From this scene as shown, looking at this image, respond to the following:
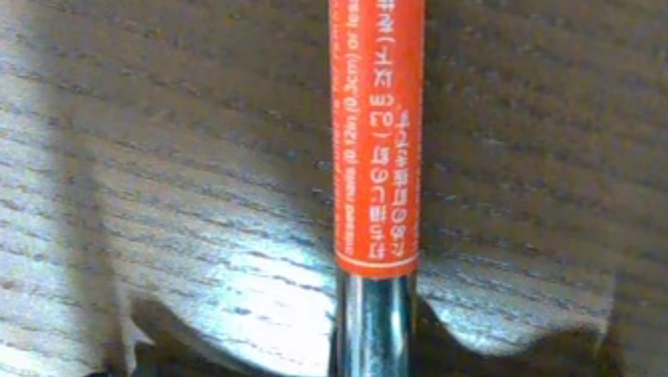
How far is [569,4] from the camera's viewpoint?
0.073 metres

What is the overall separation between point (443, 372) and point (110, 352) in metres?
0.048

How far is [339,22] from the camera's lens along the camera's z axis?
67 mm

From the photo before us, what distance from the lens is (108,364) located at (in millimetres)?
95

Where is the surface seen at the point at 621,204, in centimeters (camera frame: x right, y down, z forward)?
(3.7, 0.2, 8.2)

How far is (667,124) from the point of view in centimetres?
7.7

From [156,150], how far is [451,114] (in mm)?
37

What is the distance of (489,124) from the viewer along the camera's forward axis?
79 millimetres

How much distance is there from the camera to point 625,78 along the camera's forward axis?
0.076 meters

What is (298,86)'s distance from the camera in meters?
0.078

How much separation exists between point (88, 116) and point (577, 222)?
0.207 feet

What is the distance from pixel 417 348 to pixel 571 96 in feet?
0.132

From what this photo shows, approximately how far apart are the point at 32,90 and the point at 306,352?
1.95 inches

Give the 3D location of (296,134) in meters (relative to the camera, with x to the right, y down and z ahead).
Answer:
(-0.005, -0.007, 0.080)

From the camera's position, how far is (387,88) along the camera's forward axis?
0.067 meters

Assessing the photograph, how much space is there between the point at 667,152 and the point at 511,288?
1.04 inches

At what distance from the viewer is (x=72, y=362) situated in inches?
3.74

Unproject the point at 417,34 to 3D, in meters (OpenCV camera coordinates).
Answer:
(0.009, -0.016, 0.068)
